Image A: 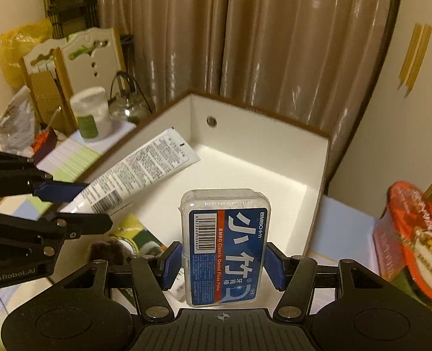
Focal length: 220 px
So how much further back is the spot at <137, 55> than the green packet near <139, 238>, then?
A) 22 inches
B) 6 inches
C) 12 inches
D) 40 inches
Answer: D
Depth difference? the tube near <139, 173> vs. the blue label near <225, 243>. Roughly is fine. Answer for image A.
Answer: 2 inches
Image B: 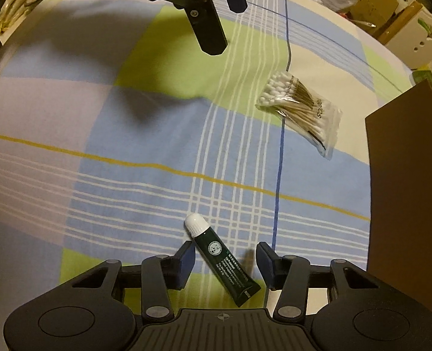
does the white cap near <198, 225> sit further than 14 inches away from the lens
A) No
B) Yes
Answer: A
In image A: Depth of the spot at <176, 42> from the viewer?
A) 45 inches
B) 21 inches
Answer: A
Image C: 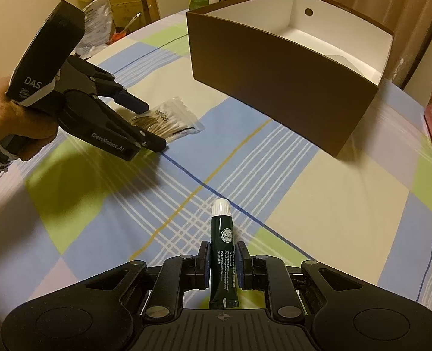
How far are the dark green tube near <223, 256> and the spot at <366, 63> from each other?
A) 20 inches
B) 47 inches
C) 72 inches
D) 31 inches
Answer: A
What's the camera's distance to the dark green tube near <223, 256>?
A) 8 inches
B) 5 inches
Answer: B
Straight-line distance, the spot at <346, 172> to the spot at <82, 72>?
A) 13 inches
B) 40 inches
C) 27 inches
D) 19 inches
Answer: A
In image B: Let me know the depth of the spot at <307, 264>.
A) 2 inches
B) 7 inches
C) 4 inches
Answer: C
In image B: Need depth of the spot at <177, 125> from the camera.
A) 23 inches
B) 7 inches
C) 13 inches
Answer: B
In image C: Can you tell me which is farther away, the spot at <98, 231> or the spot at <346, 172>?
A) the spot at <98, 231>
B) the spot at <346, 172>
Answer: B
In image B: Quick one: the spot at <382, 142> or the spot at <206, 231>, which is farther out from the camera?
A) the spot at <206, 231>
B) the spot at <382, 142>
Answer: B
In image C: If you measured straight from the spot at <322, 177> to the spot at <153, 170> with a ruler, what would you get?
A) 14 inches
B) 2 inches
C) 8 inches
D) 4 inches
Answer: C
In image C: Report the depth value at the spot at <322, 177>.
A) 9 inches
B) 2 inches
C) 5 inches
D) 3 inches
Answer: A
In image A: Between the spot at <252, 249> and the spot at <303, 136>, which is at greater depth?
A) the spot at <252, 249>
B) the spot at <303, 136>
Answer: B
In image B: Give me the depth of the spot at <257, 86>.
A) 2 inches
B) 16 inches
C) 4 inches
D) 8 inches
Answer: D
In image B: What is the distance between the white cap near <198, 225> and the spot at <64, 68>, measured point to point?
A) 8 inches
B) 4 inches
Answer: A
